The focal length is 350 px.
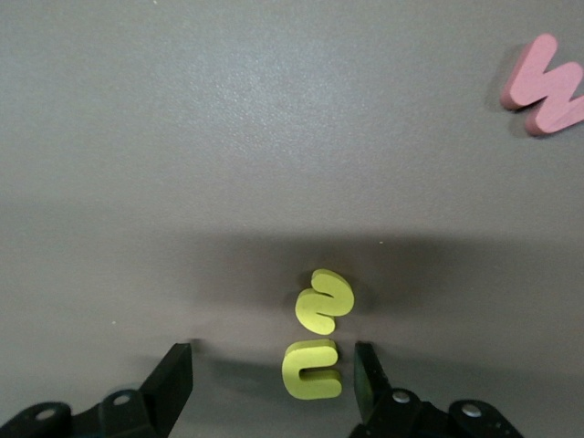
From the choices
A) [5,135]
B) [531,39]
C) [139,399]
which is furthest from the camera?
[5,135]

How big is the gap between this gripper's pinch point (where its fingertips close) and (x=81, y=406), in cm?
9.4

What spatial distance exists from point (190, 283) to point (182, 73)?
0.087 metres

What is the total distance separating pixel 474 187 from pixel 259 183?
8.6cm

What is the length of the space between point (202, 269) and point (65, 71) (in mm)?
100

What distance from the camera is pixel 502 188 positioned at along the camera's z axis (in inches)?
5.42

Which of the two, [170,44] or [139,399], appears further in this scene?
[170,44]

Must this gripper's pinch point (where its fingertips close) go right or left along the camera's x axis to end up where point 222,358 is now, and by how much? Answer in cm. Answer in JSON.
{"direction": "left", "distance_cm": 2.2}

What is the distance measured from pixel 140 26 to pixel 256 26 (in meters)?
0.047

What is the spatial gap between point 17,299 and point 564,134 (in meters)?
0.241

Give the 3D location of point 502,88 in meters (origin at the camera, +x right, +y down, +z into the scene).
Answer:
(0.079, -0.051, 0.133)

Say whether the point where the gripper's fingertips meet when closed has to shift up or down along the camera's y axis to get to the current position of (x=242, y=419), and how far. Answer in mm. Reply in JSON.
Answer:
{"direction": "down", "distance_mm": 27}

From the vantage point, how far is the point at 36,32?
0.475 feet

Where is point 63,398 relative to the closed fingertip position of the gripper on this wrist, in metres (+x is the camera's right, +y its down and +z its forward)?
(-0.099, 0.021, 0.002)

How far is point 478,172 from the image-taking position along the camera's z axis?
13.8cm

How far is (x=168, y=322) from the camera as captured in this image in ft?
0.514

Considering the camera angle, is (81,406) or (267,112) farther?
(81,406)

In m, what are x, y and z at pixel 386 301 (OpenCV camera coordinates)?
(0.038, 0.033, 0.148)

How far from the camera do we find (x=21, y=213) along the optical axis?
156mm

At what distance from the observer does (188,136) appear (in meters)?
0.145

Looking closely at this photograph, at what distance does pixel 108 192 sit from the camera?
15.1cm

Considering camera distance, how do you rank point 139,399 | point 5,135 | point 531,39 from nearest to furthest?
point 139,399, point 531,39, point 5,135

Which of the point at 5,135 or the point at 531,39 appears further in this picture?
the point at 5,135

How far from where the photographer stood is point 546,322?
5.64 inches

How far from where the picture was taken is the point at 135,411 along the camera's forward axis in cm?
10.3

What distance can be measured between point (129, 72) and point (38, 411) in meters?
0.123

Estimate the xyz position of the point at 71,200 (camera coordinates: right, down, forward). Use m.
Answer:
(-0.097, -0.010, 0.153)
